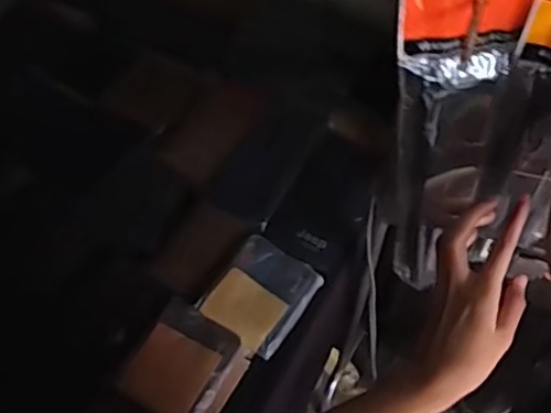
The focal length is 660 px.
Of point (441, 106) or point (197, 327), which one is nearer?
point (441, 106)

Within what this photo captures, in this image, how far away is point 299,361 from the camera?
0.815 metres

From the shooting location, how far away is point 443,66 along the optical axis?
0.384m

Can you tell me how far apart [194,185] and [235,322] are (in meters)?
0.191

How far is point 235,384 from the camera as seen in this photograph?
2.463 ft

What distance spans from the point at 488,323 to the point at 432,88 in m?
0.183

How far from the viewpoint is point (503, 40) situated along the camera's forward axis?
1.232ft

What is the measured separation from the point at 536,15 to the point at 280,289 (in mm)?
493

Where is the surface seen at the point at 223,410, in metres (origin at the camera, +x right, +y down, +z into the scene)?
(-0.059, 0.231, 0.742)

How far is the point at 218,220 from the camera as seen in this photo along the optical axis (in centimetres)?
83.0

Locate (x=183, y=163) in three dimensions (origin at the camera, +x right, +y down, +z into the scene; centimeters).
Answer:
(-11.7, -5.4, 87.1)

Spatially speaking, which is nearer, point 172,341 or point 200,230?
point 172,341

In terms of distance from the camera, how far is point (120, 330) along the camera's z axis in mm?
780

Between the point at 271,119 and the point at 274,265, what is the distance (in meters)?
0.210

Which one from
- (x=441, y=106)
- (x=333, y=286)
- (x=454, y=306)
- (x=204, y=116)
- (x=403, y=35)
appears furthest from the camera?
(x=204, y=116)

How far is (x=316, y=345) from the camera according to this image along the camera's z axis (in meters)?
0.864

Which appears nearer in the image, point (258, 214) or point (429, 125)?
point (429, 125)

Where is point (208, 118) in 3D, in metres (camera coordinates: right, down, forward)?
(-0.089, -0.118, 0.919)

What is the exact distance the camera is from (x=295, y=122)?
881 mm

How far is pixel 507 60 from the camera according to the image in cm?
38.6

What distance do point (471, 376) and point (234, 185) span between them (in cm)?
45.8

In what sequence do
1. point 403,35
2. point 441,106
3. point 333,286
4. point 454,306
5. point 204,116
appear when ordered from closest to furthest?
point 403,35 → point 441,106 → point 454,306 → point 333,286 → point 204,116

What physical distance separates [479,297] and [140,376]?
40.5 centimetres
